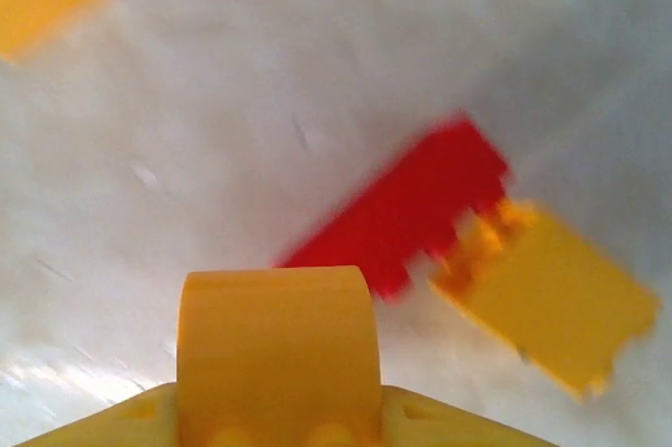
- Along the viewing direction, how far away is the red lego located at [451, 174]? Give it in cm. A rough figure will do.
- About 12 cm
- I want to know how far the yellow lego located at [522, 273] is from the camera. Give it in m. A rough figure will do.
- About 0.12 m
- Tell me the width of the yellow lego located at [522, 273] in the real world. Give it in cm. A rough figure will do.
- About 3 cm
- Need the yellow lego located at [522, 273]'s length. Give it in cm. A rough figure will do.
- About 5 cm
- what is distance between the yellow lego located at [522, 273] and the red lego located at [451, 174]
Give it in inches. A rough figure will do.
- About 1 in
